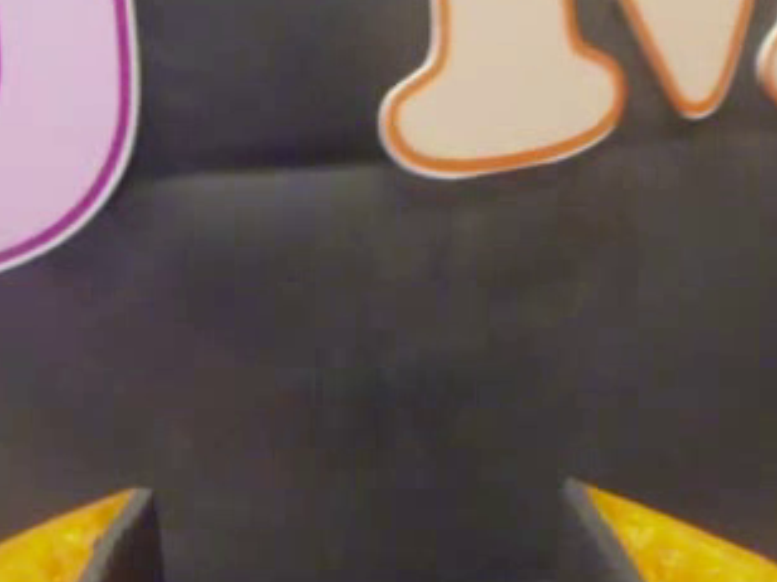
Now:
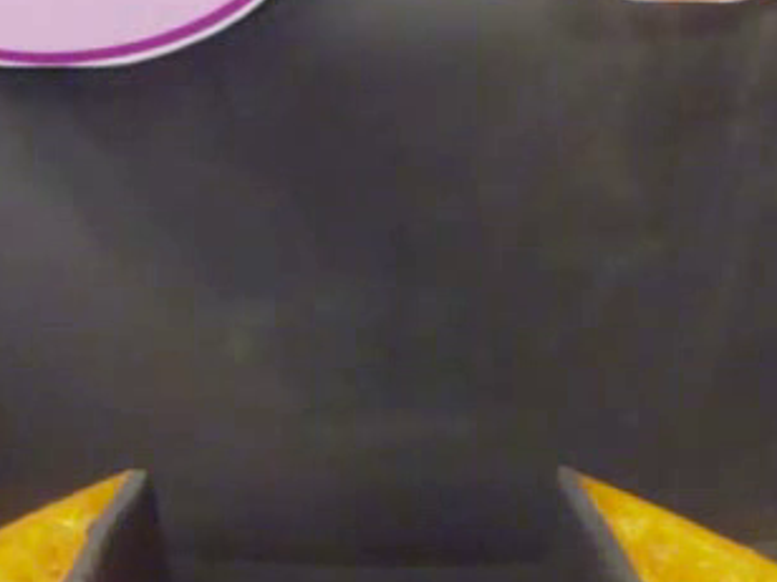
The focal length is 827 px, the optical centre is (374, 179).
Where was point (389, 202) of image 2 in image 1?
[250, 383]
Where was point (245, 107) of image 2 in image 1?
[98, 307]
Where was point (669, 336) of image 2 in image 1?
[549, 469]
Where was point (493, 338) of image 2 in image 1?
[374, 492]
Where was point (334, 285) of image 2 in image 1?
[213, 460]
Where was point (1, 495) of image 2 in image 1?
out of view
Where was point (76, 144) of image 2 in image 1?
out of view
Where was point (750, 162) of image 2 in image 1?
[606, 301]
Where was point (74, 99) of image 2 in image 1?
out of view
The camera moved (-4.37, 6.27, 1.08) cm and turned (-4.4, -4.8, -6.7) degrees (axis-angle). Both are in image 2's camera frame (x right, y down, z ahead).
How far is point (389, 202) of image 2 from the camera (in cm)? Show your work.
Match in image 1: (250, 383)
Lens distortion: too large to triangulate
Depth ~ 37.2 cm
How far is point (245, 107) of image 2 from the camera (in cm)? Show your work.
Match in image 1: (98, 307)
Lens distortion: too large to triangulate
Depth ~ 36.0 cm
